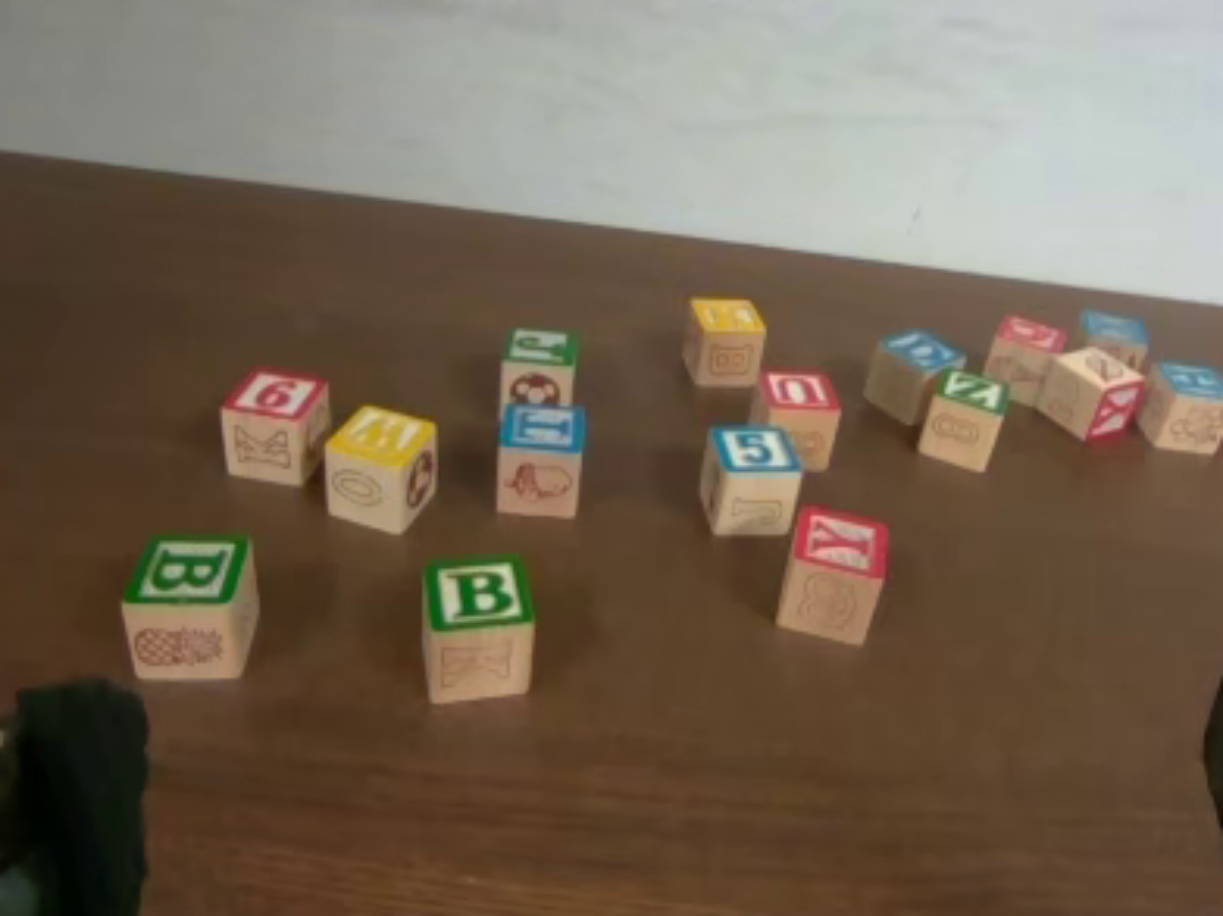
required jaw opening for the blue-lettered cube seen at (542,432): 0.029 m
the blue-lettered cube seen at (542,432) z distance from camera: 0.371 m
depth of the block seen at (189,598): 0.283 m
